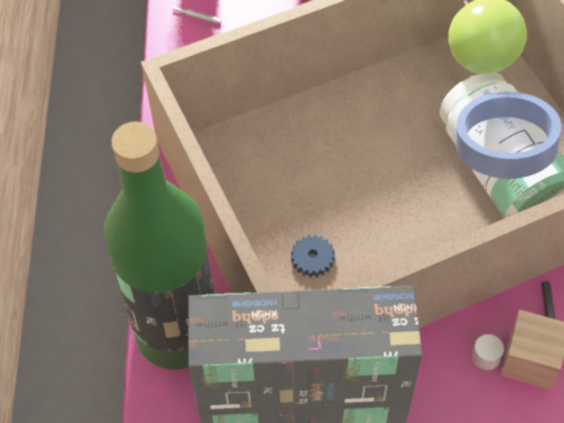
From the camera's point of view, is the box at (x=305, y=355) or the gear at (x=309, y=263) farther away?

The gear.

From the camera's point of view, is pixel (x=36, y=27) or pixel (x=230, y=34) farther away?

Pixel (x=36, y=27).

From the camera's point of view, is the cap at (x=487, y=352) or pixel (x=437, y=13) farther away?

Pixel (x=437, y=13).

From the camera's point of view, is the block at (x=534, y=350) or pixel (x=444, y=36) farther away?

Pixel (x=444, y=36).

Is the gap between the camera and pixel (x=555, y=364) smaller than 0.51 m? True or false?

False.

